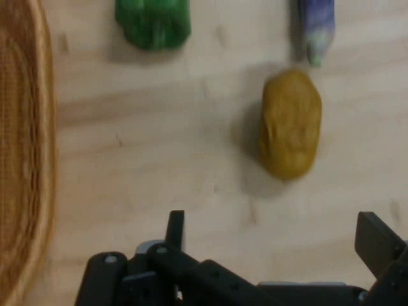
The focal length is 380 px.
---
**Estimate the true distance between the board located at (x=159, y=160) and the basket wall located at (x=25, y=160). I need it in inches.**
The vector from the board located at (x=159, y=160) to the basket wall located at (x=25, y=160) has a length of 4.7 in.

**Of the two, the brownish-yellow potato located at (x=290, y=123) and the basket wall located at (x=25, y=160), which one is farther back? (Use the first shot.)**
Looking at the brownish-yellow potato located at (x=290, y=123) and the basket wall located at (x=25, y=160), the one further back is the basket wall.

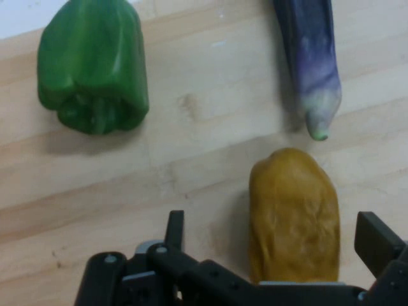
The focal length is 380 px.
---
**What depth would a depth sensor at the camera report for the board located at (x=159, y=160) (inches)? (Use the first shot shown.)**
From the lens, the board located at (x=159, y=160) is about 14.0 in away.

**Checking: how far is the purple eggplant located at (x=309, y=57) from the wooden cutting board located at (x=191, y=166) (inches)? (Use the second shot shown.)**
The distance of the purple eggplant located at (x=309, y=57) from the wooden cutting board located at (x=191, y=166) is about 4.3 in.

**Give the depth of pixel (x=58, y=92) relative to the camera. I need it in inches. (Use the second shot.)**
Pixel (x=58, y=92) has a depth from the camera of 9.1 in.

